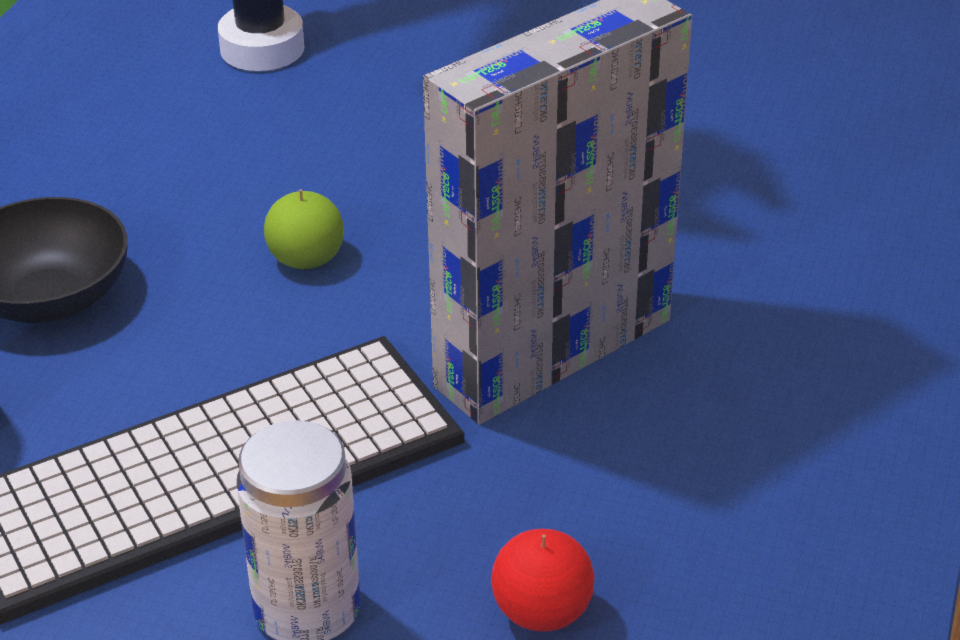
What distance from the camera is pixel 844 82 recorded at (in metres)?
1.755

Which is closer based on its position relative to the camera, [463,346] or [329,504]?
[329,504]

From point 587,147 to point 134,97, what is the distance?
608 mm

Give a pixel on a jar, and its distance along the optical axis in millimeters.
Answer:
(299, 531), 1146 millimeters

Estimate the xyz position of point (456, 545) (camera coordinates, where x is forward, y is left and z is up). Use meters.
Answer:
(1.290, 0.017, -0.159)

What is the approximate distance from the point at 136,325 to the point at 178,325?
0.112ft

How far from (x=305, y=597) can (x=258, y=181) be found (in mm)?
550

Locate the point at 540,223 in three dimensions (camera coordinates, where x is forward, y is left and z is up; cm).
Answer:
(131.0, -4.3, 6.9)

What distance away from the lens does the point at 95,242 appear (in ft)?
5.042

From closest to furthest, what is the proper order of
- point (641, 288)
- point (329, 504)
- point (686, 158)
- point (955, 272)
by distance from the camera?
1. point (329, 504)
2. point (641, 288)
3. point (955, 272)
4. point (686, 158)

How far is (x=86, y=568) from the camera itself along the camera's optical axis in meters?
1.257

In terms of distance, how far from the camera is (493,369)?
4.468 feet

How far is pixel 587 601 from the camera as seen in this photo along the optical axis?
3.966 ft

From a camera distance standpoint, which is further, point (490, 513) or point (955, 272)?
point (955, 272)

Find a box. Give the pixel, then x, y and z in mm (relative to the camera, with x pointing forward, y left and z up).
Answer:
[553, 198], at (1306, -52, 86)

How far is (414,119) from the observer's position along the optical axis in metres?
1.712

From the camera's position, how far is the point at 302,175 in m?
1.643

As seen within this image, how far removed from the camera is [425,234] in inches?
61.93

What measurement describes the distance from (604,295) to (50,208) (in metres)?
0.482
